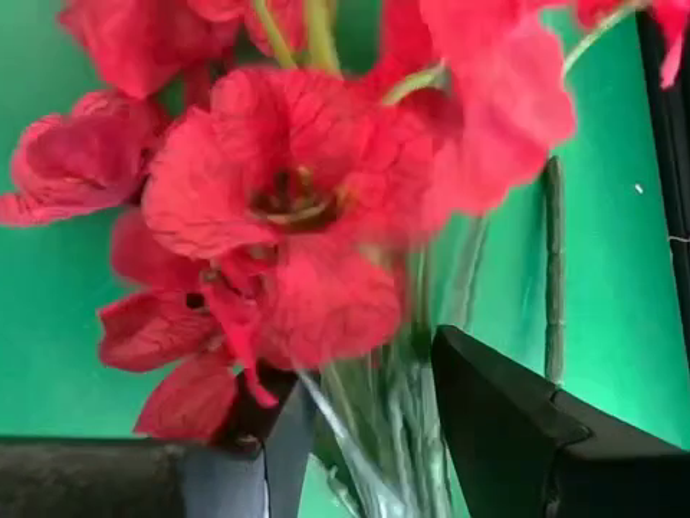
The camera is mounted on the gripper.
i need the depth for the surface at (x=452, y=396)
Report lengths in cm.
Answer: 8.7
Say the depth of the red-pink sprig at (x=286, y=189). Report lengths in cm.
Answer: 7.8
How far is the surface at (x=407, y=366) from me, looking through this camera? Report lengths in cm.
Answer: 9.9
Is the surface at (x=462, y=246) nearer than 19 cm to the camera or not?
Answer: yes
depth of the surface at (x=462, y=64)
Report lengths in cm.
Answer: 8.1
